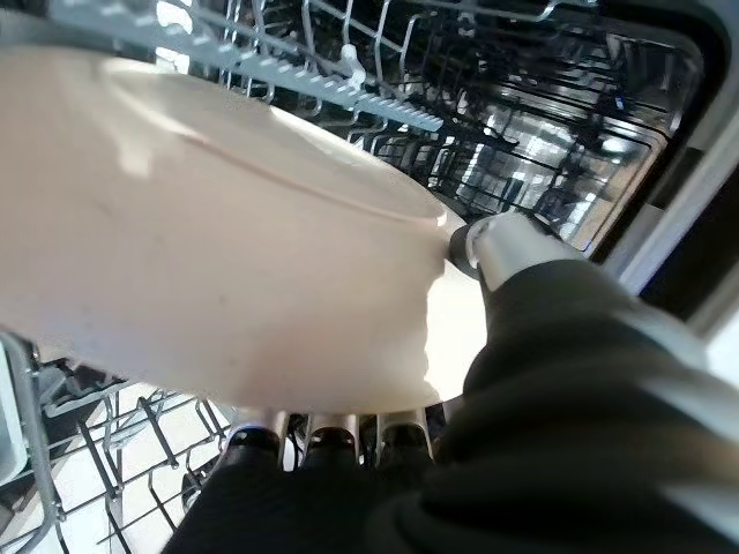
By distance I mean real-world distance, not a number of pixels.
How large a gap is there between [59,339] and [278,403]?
4.7 cm

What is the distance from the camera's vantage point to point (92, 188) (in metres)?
0.072

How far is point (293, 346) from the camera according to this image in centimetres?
8.5

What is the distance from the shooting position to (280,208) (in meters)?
0.082

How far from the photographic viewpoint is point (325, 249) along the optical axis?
0.086 m

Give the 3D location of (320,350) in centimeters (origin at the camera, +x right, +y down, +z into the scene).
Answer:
(-1.0, 1.7, 8.7)

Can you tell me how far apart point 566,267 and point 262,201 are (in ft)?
0.211

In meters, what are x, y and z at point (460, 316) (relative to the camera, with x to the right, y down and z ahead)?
(0.030, 0.011, 0.107)

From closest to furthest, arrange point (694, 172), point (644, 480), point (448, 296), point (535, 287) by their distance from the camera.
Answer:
point (644, 480), point (535, 287), point (448, 296), point (694, 172)

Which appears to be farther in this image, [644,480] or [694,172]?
[694,172]

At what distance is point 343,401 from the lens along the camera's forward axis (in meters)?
0.092

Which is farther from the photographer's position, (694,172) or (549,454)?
(694,172)

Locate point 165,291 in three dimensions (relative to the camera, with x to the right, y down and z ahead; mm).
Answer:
(-41, 2, 75)

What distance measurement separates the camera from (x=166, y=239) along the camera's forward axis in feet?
0.244

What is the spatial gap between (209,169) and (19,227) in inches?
1.50

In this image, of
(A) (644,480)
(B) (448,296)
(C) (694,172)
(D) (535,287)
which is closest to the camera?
(A) (644,480)

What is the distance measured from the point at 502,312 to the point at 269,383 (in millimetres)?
55

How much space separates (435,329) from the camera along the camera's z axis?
4.01 inches

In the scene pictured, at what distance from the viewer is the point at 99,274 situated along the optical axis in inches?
2.85

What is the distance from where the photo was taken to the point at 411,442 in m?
0.093

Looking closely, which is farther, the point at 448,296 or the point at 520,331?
the point at 448,296
